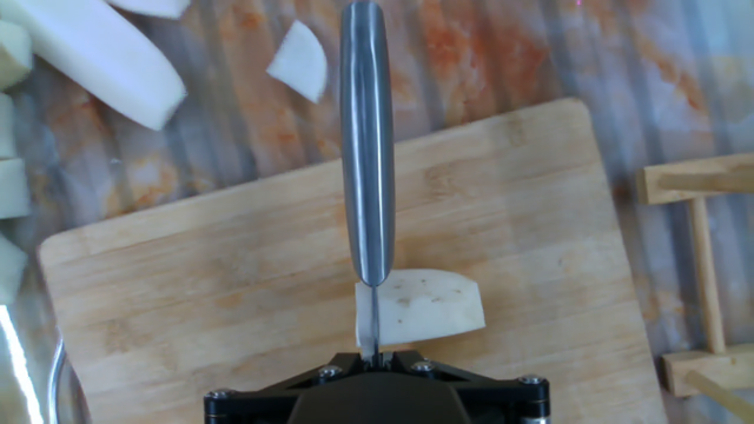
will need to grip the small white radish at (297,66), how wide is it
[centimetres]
approx. 3.3 centimetres

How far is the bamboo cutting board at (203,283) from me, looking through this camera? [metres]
approx. 0.315 metres

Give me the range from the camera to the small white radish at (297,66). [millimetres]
approx. 321 millimetres

